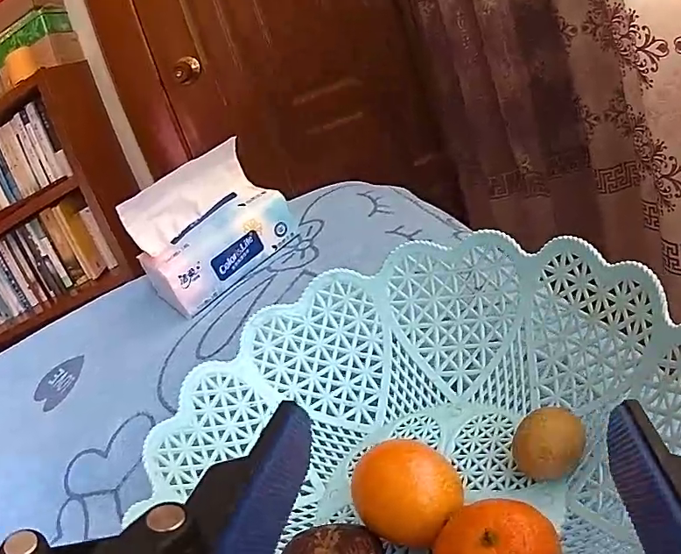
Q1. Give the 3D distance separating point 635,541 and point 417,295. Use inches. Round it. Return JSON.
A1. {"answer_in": 6}

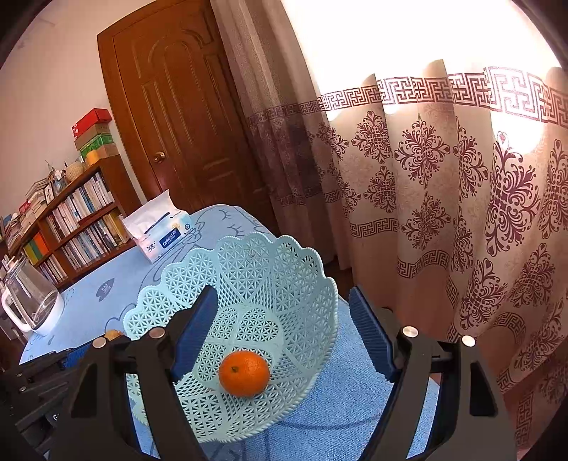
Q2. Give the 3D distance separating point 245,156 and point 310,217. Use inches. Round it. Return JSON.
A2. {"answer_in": 23}

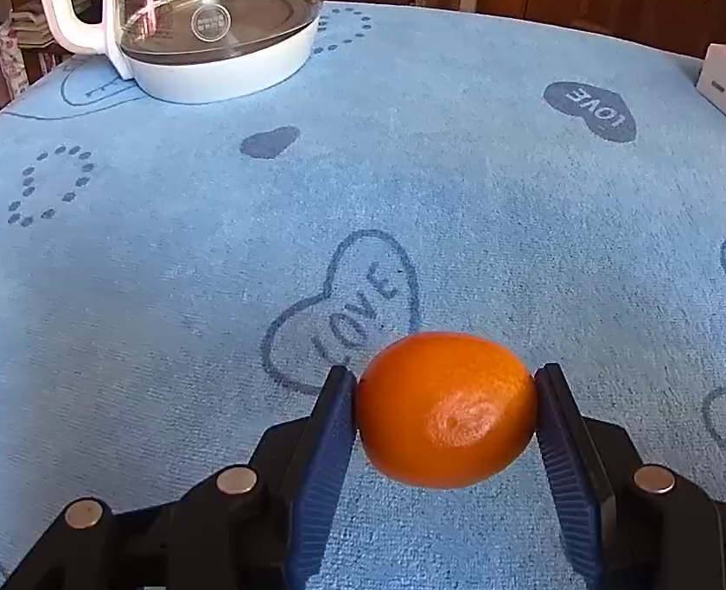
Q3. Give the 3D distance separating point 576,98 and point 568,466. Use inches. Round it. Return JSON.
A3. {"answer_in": 12}

